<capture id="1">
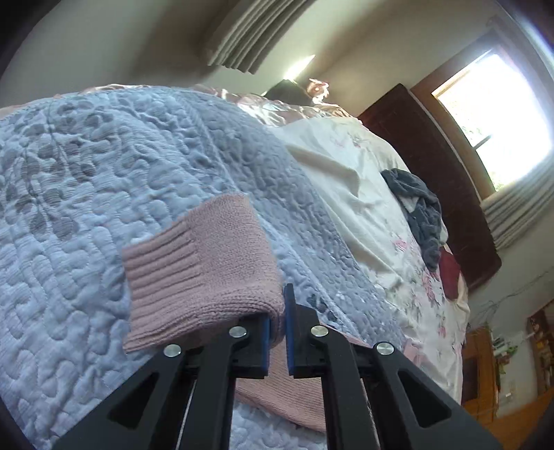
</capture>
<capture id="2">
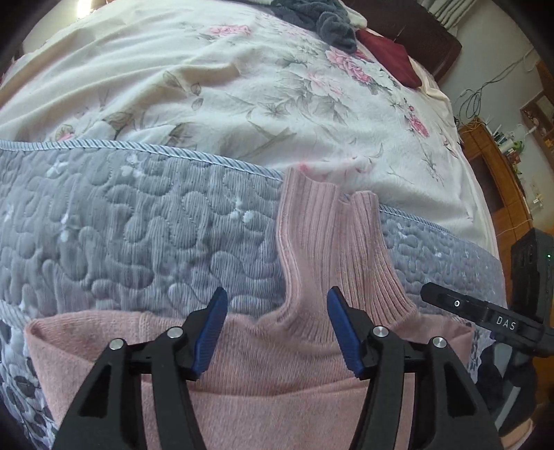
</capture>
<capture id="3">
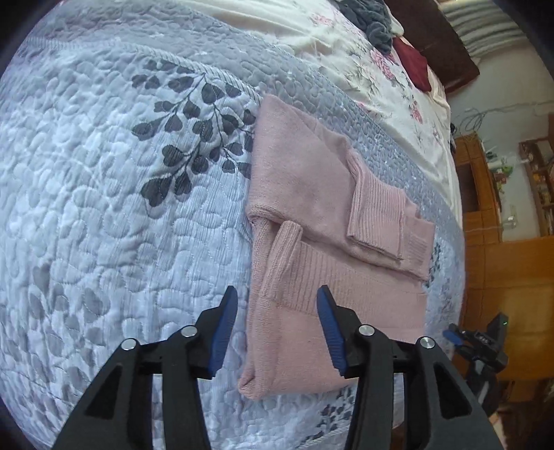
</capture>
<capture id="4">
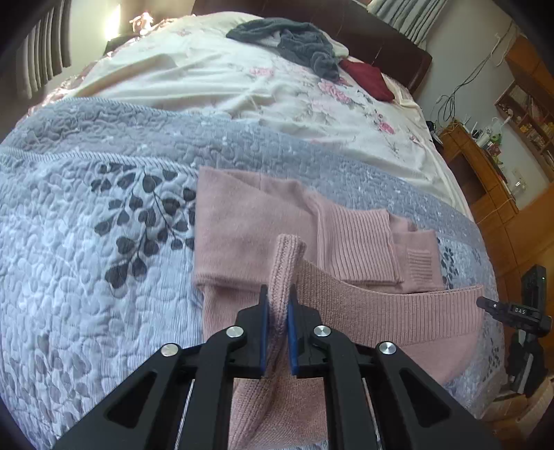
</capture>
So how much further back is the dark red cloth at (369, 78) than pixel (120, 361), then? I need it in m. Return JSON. {"answer_m": 0.733}
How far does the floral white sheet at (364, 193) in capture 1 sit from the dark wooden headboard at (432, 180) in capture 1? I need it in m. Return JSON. {"answer_m": 1.139}
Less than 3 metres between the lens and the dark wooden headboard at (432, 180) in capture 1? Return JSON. {"answer": true}
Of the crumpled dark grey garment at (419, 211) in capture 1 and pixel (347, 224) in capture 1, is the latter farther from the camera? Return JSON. {"answer": false}
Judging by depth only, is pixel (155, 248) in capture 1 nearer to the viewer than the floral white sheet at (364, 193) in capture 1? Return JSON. {"answer": true}
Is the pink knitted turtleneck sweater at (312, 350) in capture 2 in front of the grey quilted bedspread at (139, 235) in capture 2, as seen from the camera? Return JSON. {"answer": false}
